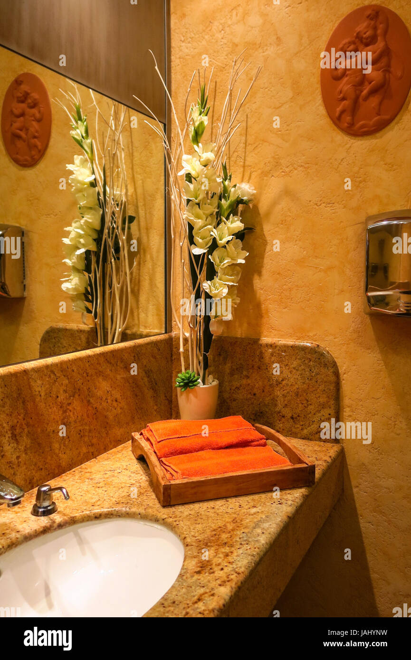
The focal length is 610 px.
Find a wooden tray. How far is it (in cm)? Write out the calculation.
Position in the image: (228, 479)
Endpoints: (151, 478), (314, 470)
Apparent size = sqrt((314 - 151)**2 + (478 - 470)**2) = 163 px
True size ~ 30.1 cm
Distance = focal length * true size / apparent size = 610 * 30.1 / 163 = 112.6 cm
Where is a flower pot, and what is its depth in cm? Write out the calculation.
Position in the image: (198, 402)
Endpoints: (179, 409), (217, 394)
Apparent size = sqrt((217 - 179)**2 + (409 - 394)**2) = 41 px
True size ~ 9.2 cm
Distance = focal length * true size / apparent size = 610 * 9.2 / 41 = 136.9 cm
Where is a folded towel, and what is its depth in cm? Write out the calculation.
Position in the image: (222, 461)
Endpoints: (164, 466), (285, 458)
Apparent size = sqrt((285 - 164)**2 + (466 - 458)**2) = 121 px
True size ~ 23.3 cm
Distance = focal length * true size / apparent size = 610 * 23.3 / 121 = 117.5 cm
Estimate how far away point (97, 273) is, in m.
1.346
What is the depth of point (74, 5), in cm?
129.2
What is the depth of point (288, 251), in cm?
140.2
